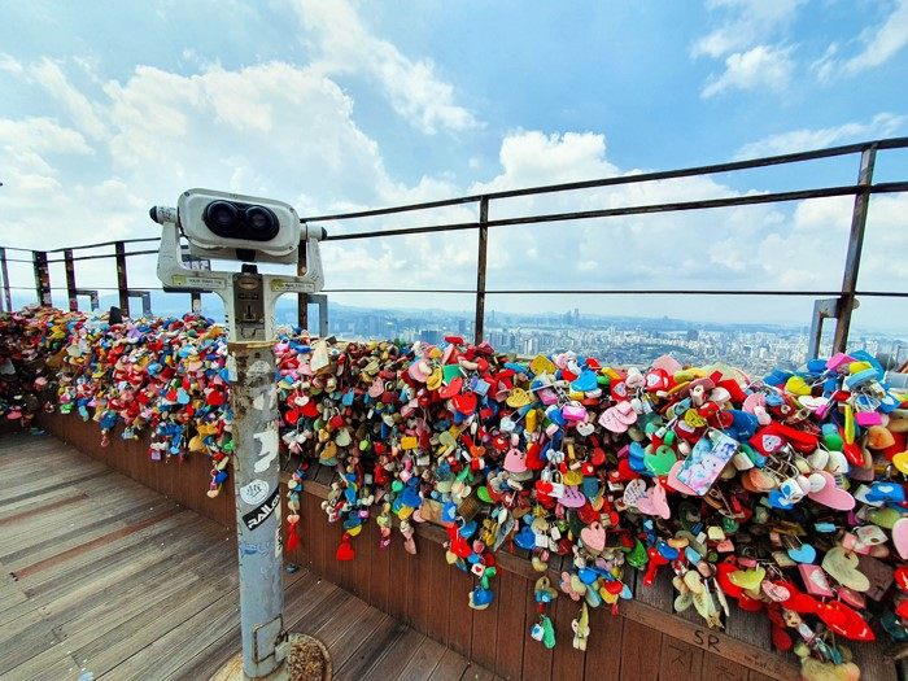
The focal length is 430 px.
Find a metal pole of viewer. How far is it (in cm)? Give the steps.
Position in the image: (254, 475)
Edge pixels: (247, 273), (262, 673)
Apparent size = sqrt((262 - 247)^2 + (673 - 273)^2) = 400 px
True size: about 120.8 cm
Depth = focal length * true size / apparent size = 430 * 120.8 / 400 = 129.9 cm
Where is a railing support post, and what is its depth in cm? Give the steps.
Position in the image: (854, 250)
Edge pixels: (838, 352), (872, 144)
Apparent size = sqrt((872 - 838)^2 + (352 - 144)^2) = 211 px
True size: about 62.9 cm
Depth = focal length * true size / apparent size = 430 * 62.9 / 211 = 128.2 cm
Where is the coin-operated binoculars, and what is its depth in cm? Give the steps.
Position in the image: (248, 376)
Edge pixels: (228, 193), (271, 676)
Apparent size = sqrt((271 - 228)^2 + (676 - 193)^2) = 485 px
True size: about 140.6 cm
Depth = focal length * true size / apparent size = 430 * 140.6 / 485 = 124.7 cm
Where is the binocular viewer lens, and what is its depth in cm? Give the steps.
Position in the image: (241, 221)
Edge pixels: (203, 214), (279, 227)
Apparent size = sqrt((279 - 203)^2 + (227 - 214)^2) = 77 px
True size: about 20.6 cm
Depth = focal length * true size / apparent size = 430 * 20.6 / 77 = 115.0 cm
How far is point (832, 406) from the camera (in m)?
1.057
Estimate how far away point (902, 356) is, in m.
1.294
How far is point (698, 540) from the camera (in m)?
1.167
